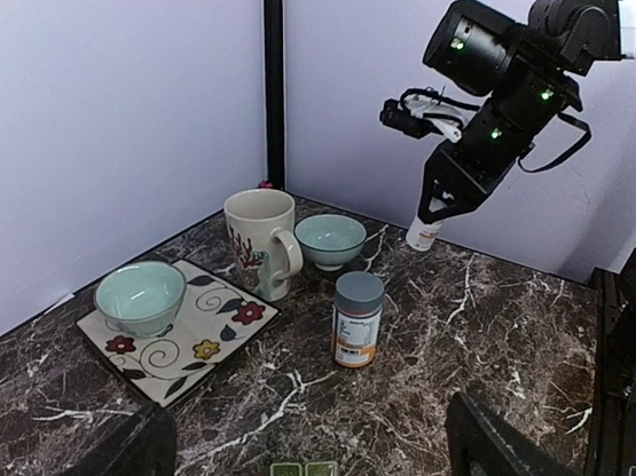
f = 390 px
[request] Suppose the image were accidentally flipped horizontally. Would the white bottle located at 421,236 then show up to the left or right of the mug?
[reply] left
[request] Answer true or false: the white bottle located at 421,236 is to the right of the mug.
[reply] true
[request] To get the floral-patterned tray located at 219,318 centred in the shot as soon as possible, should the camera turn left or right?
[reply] left
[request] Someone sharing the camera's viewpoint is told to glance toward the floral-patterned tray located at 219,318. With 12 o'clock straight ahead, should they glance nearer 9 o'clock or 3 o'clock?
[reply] 9 o'clock
